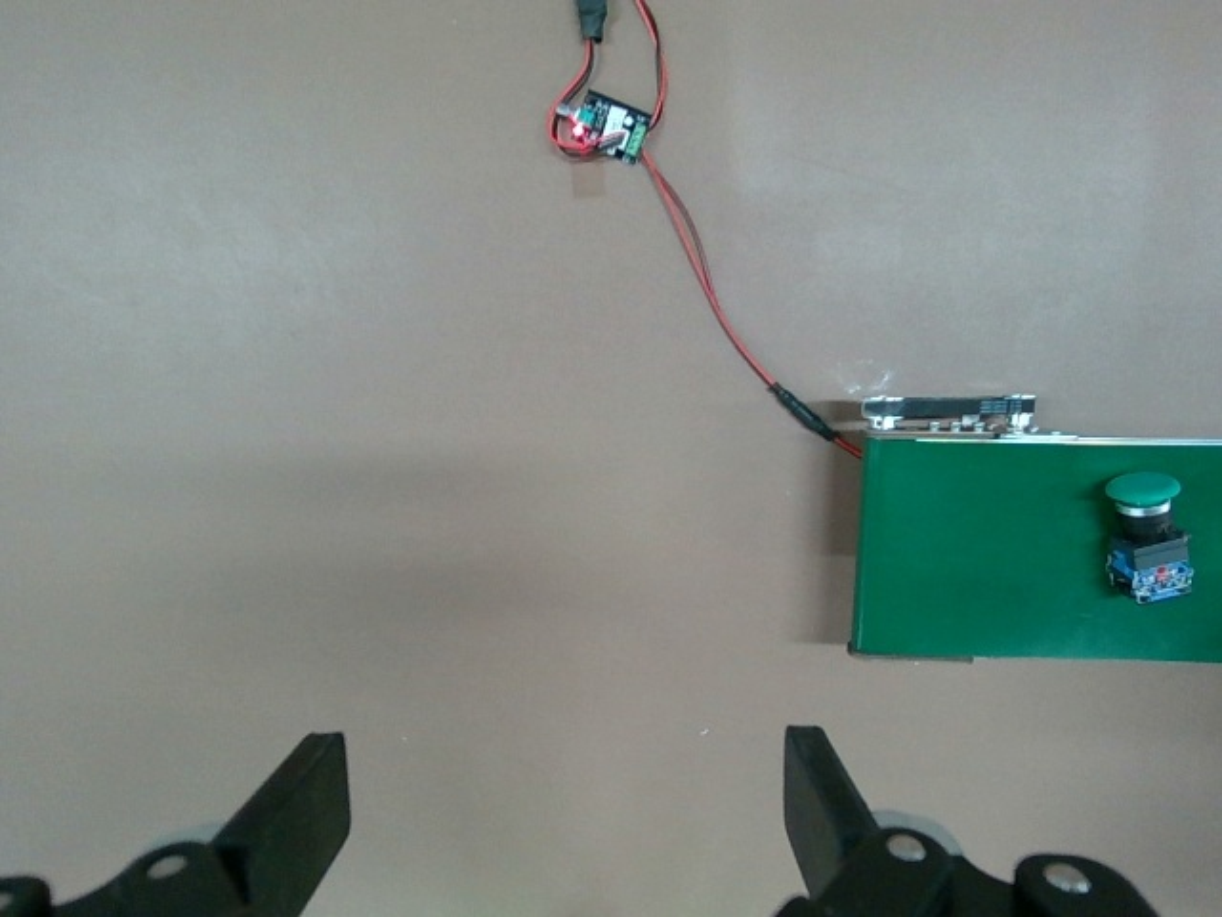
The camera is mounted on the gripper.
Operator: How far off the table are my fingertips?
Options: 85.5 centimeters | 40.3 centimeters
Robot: 40.3 centimeters
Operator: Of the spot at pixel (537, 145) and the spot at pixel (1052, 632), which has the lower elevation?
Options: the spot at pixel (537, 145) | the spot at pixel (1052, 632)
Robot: the spot at pixel (537, 145)
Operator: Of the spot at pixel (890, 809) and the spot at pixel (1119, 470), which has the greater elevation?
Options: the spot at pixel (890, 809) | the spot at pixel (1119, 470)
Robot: the spot at pixel (1119, 470)
